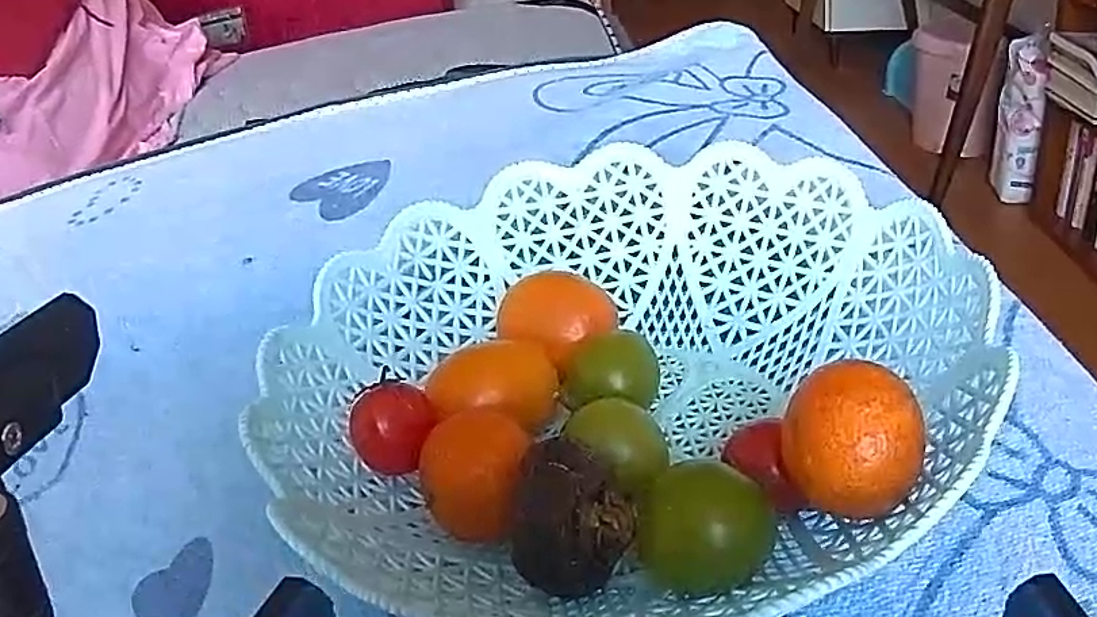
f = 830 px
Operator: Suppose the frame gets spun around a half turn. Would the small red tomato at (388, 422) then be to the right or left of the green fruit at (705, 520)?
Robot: Right
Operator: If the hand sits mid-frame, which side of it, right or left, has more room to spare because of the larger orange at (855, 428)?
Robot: Left
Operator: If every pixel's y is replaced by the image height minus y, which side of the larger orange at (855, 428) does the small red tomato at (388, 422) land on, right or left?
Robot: Left
